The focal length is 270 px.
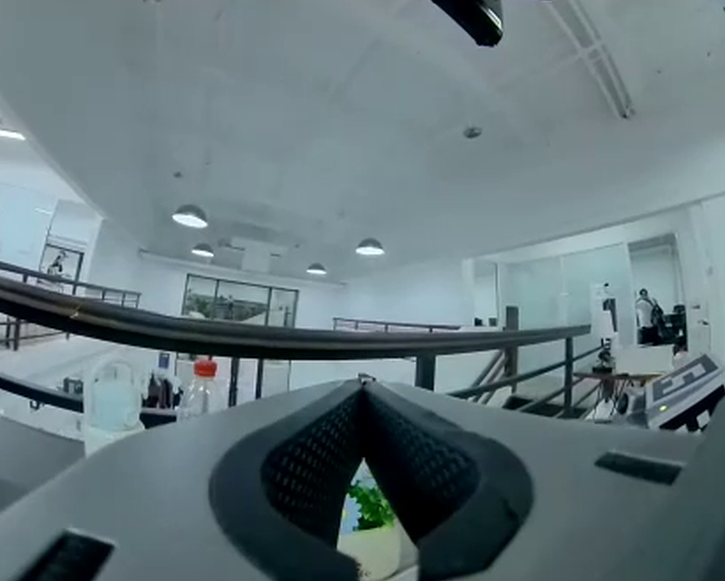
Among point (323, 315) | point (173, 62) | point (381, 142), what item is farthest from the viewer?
point (323, 315)

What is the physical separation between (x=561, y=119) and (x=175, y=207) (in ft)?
25.68

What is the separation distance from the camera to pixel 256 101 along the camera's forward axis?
9.172 feet

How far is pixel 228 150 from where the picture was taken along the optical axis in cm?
377.5

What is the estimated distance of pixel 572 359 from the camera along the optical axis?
61.57 inches

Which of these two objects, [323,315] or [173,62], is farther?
[323,315]

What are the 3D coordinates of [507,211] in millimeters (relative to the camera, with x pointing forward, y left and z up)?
(3581, -2197, 1147)

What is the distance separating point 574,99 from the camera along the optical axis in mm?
2138

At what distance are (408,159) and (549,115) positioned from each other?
2194 mm

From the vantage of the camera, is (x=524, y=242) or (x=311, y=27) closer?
(x=311, y=27)

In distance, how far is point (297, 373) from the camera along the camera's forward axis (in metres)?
8.74

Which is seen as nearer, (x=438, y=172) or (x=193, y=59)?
(x=193, y=59)

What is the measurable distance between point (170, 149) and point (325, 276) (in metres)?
4.89

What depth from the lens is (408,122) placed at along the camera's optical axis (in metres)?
3.09

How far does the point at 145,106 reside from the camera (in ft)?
8.55

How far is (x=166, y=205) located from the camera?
5.36 m

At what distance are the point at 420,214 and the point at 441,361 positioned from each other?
2857 mm

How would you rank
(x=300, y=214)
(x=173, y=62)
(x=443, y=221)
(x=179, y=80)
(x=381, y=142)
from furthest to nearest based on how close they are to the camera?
1. (x=300, y=214)
2. (x=443, y=221)
3. (x=381, y=142)
4. (x=179, y=80)
5. (x=173, y=62)

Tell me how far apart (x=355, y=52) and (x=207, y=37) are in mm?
1632

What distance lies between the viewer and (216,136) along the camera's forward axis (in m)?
3.41

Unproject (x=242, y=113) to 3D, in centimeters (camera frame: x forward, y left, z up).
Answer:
(299.3, 170.0, 238.4)

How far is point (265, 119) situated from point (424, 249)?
365.9cm

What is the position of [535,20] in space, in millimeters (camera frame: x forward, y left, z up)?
(1358, -1579, 2348)
